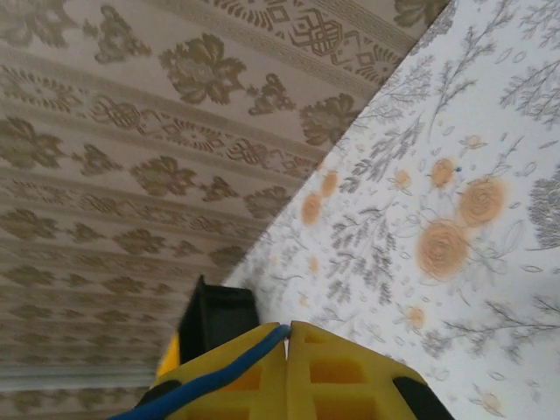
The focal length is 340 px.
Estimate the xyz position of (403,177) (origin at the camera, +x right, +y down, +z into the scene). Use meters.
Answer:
(0.100, -0.027, 0.280)

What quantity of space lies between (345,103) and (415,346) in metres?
0.228

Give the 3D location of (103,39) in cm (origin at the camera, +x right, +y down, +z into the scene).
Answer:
(-13.9, -13.2, 26.2)

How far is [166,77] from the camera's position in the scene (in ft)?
0.965

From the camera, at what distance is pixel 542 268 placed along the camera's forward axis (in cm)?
18.0

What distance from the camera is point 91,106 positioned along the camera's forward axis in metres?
0.306

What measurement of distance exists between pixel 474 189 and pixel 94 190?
0.381 meters

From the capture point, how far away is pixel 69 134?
0.326 meters

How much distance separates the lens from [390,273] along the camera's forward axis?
0.895 ft

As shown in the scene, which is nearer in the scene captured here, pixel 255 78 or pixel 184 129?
pixel 255 78

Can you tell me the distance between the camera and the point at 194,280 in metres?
0.591

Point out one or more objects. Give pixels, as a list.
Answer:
- blue cable (219, 378)

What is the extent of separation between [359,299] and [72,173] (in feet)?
1.062

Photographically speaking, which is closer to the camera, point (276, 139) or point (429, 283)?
point (429, 283)

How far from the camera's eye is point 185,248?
0.508 m

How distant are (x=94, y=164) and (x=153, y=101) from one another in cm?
10.6

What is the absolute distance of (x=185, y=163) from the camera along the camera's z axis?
14.79 inches

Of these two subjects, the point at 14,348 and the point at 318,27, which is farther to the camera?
the point at 14,348
